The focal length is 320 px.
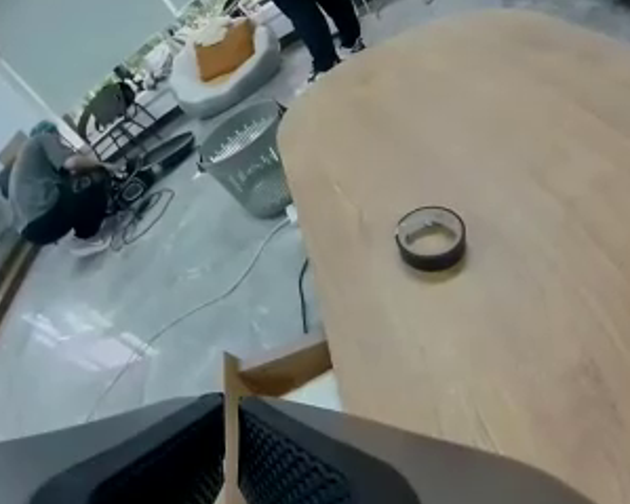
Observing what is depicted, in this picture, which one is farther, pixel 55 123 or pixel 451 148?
pixel 55 123

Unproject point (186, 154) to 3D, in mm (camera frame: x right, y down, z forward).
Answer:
(-832, -652, 1925)

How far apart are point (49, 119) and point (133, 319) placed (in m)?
2.957

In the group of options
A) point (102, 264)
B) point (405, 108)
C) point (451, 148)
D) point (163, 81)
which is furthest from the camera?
point (163, 81)

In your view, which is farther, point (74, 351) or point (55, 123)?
point (55, 123)

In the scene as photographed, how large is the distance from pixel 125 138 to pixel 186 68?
0.981 metres

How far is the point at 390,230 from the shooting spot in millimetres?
305

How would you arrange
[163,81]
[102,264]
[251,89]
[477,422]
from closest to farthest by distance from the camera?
[477,422] < [102,264] < [251,89] < [163,81]

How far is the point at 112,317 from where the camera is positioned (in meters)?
1.181

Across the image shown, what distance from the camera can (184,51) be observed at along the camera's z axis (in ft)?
7.257

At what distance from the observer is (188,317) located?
1002mm

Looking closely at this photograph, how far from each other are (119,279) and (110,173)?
719 millimetres

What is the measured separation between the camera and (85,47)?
2.155m

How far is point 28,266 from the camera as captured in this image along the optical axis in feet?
7.121

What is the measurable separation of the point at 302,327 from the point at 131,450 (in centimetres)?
76.7

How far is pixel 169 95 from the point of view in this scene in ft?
8.422

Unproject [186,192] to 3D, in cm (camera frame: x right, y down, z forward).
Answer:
(-67.9, -32.0, 158.4)

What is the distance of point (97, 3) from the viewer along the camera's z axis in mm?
1943

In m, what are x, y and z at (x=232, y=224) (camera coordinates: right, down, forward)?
(-0.321, -0.108, 1.220)

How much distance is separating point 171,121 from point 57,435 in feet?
10.636

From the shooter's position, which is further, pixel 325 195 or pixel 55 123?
pixel 55 123

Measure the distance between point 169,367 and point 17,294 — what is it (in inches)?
89.58

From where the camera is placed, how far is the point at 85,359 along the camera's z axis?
107.7 cm
